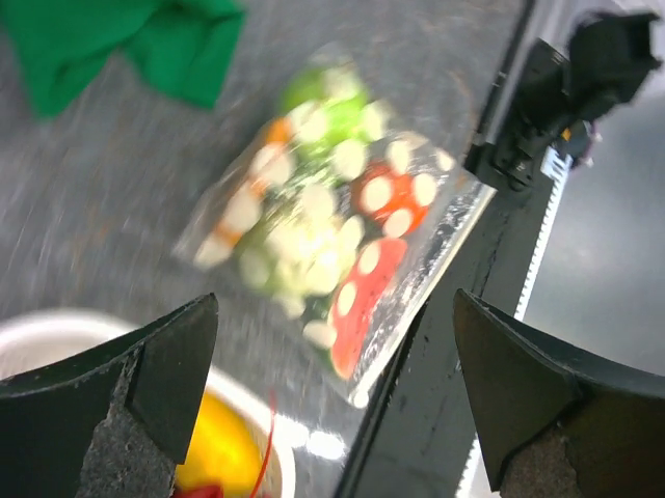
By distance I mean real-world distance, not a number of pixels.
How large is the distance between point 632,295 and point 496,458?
576mm

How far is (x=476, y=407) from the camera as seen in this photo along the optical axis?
0.12 m

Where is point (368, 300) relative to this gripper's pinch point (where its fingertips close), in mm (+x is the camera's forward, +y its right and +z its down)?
(228, 29, 27)

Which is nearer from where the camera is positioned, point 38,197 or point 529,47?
point 38,197

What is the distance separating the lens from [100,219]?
1.143ft

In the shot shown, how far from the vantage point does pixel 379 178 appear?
0.33m

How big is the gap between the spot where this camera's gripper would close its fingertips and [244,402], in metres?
0.18

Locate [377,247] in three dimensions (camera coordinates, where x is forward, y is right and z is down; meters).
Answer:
(0.360, 0.035, -0.003)

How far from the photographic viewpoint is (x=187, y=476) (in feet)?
0.98

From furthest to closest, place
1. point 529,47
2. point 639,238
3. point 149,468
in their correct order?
point 639,238
point 529,47
point 149,468

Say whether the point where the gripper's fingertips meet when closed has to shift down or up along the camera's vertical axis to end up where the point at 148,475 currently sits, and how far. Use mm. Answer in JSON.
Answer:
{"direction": "down", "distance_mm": 34}

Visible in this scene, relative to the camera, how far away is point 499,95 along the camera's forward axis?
509 millimetres

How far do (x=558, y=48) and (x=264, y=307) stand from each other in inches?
20.67

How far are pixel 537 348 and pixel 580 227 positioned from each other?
1.717 feet

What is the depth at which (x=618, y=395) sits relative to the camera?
0.201ft

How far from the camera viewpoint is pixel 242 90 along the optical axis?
40.1 cm

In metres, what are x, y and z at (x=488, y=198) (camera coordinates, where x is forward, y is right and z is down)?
(0.438, 0.162, -0.056)

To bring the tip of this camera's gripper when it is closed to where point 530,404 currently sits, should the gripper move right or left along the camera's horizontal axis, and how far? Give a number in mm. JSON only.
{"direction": "right", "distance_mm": 44}

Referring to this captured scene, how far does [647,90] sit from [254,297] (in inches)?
25.74

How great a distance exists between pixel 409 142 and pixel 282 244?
0.14m

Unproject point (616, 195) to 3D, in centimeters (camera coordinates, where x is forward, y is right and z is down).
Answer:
(56.4, 38.9, -7.7)

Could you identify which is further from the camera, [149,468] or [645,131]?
[645,131]

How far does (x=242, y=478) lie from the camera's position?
306mm

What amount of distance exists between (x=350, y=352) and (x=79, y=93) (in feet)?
1.10

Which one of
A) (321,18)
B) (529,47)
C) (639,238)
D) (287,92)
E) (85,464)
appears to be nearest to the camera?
(85,464)

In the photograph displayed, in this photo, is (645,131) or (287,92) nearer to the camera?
(287,92)

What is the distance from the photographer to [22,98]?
337 millimetres
